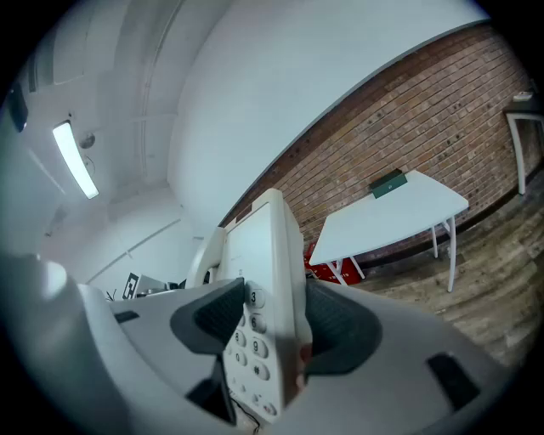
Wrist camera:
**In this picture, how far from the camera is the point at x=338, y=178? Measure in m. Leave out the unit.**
0.956

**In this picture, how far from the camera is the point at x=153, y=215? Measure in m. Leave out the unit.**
2.065

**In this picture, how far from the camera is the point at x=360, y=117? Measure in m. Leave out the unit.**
0.662

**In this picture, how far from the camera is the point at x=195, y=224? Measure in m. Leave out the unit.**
2.557

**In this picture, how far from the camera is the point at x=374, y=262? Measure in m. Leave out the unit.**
1.087

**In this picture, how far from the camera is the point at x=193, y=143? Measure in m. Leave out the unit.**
1.420

